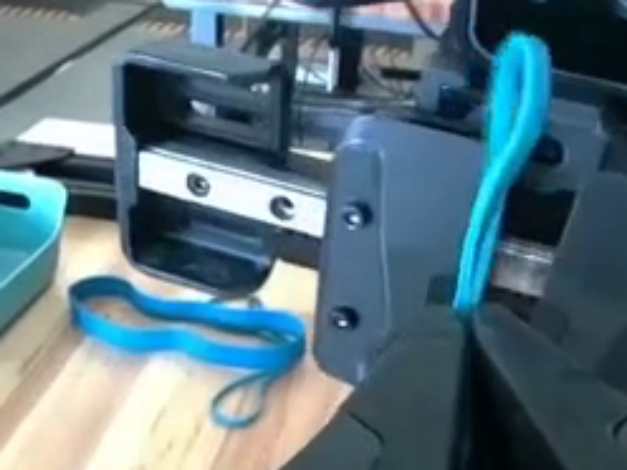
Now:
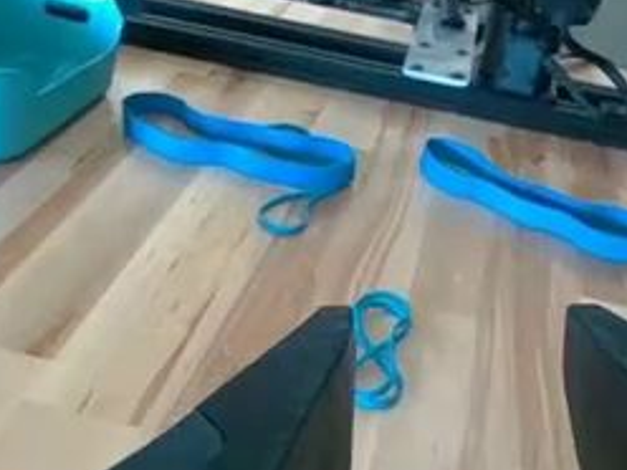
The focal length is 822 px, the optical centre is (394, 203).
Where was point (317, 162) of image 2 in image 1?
[268, 338]
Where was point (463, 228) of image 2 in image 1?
hidden
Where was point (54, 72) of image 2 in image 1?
out of view
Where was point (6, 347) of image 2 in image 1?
out of view
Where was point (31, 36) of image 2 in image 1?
out of view
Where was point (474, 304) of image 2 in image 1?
out of view
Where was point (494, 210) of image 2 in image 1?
hidden
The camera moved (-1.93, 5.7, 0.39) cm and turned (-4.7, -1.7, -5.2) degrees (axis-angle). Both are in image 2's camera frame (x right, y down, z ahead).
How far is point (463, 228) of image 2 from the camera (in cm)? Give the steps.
Match in image 1: hidden, so can't triangulate
Estimated depth: about 46.9 cm
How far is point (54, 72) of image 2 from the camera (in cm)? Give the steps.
Match in image 1: out of view, so can't triangulate
Estimated depth: about 54.4 cm
